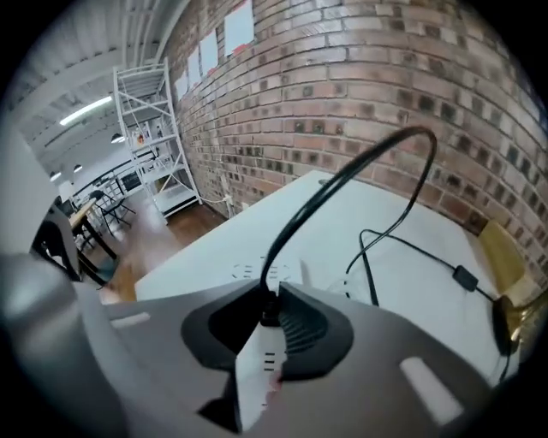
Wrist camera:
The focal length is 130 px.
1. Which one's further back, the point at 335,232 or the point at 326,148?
point at 326,148
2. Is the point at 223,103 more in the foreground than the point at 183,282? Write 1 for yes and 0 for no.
0
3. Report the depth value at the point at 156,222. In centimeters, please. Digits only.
152.4
